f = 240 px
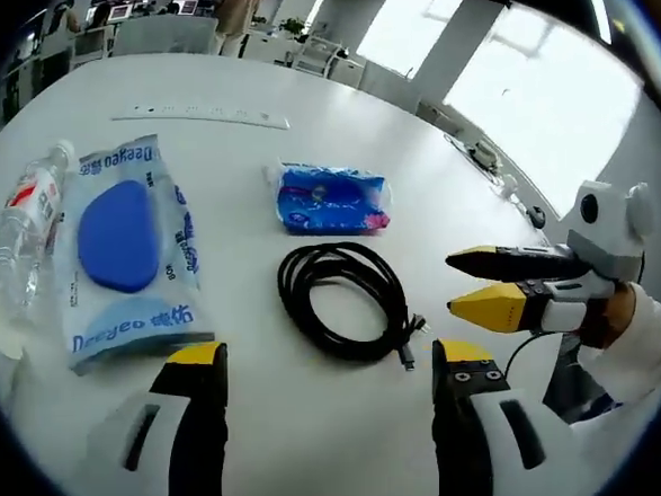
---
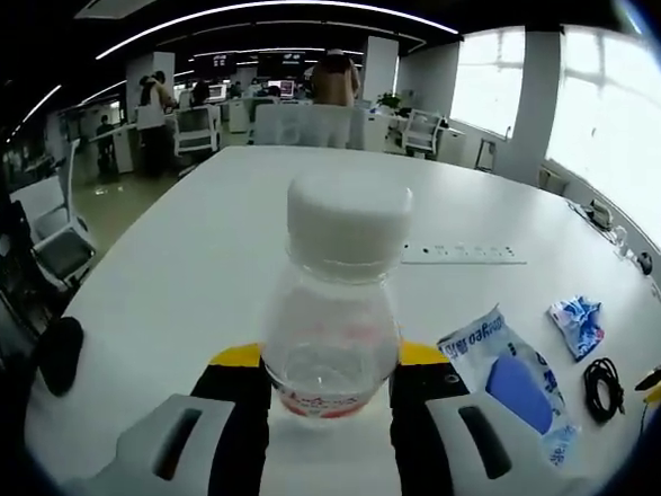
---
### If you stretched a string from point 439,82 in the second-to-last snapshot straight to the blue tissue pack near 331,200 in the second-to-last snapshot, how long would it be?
2812 millimeters.

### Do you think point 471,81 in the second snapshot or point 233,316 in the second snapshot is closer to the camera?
Point 233,316 in the second snapshot.

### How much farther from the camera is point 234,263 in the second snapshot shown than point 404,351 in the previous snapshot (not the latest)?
121 millimeters.

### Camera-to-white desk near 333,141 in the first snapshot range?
382 millimeters.

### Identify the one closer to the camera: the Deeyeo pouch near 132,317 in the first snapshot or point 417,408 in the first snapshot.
The Deeyeo pouch near 132,317 in the first snapshot.

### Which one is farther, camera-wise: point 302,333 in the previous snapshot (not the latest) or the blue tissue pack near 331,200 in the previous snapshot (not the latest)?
The blue tissue pack near 331,200 in the previous snapshot (not the latest).

